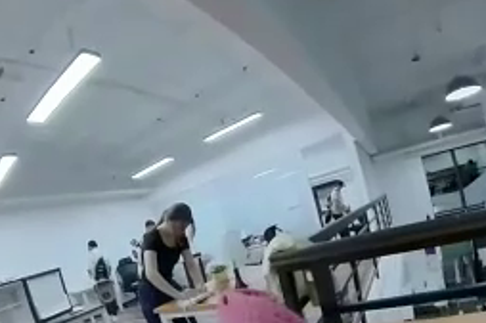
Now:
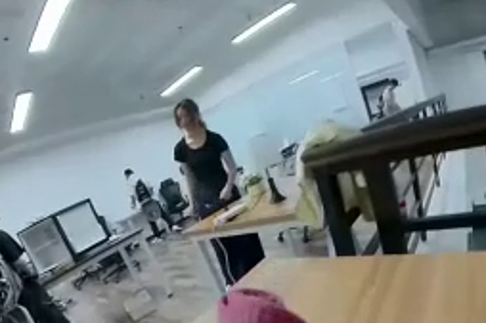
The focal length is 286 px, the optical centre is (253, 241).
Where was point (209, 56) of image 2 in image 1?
[181, 149]
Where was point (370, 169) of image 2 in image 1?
[317, 268]
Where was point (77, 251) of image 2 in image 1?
[41, 317]
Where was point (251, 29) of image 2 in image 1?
[221, 132]
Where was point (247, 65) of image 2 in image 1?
[214, 161]
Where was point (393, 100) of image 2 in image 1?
[339, 200]
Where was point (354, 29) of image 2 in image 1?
[309, 139]
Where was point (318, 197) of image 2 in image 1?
[279, 288]
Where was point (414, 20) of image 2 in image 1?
[361, 132]
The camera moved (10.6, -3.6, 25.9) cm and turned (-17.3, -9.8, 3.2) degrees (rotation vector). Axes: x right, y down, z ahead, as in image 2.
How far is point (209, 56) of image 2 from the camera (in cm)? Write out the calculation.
In image 1: (181, 149)
Lens distortion: too large to triangulate
Estimated depth: about 503.5 cm
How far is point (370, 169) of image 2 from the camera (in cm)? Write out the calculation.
In image 1: (317, 268)
Lens distortion: too large to triangulate
Estimated depth: about 65.4 cm
